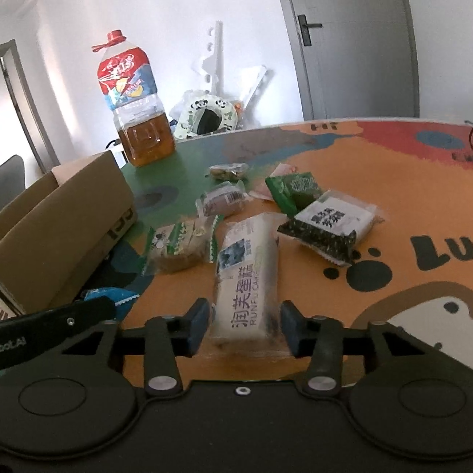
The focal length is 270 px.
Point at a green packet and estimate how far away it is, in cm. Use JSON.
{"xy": [294, 193], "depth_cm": 25.0}
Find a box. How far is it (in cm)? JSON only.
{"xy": [34, 257], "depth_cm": 18.9}
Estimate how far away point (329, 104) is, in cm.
165.3
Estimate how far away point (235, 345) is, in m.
0.127
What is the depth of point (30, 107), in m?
1.798
